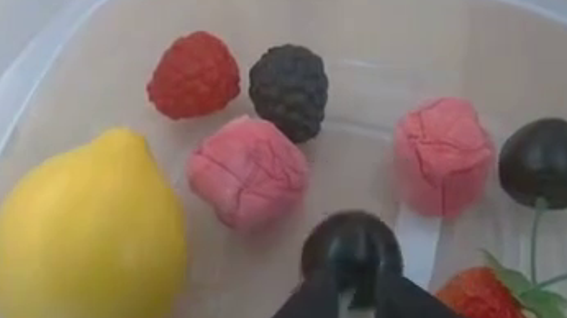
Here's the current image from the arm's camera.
**Cropping in from just one edge, from which edge, top or bottom, would the blackberry survive longer than the strawberry at (492,304)?**
bottom

**If a pan meant to centre the raspberry went the wrong way, which edge of the view would the raspberry drift toward, right or left?**
left

**A person stands opposite the camera, facing it. Is 'reach right from the lemon' the right advice for getting the cherry at (548,161)?**
no

**If this image had been mistakenly mirrored left-to-right, on which side of the raspberry would the strawberry at (492,304) appear, right or left?**
left

**If a robot asked for the item further left, in the camera's view, chose wrongly, which did it take, the cherry at (548,161) or the blackberry?**
the cherry

